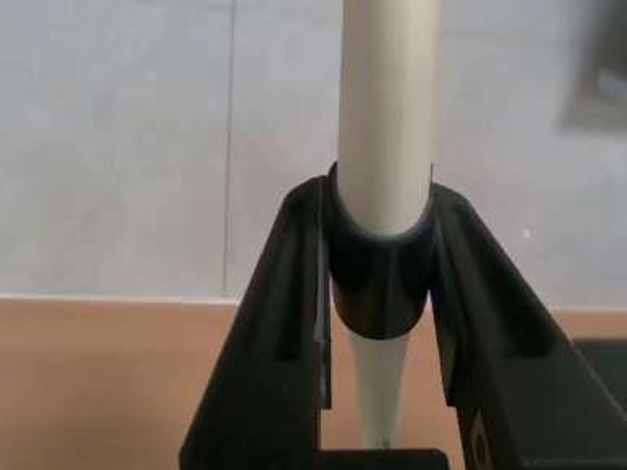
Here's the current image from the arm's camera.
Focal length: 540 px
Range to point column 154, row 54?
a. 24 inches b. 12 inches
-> a
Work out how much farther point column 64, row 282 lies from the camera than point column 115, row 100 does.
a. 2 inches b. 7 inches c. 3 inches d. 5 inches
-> d
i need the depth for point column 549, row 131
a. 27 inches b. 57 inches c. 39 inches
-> a
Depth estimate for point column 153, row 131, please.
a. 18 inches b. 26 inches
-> b
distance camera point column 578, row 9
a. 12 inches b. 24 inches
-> b
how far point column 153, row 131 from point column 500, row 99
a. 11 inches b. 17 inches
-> b
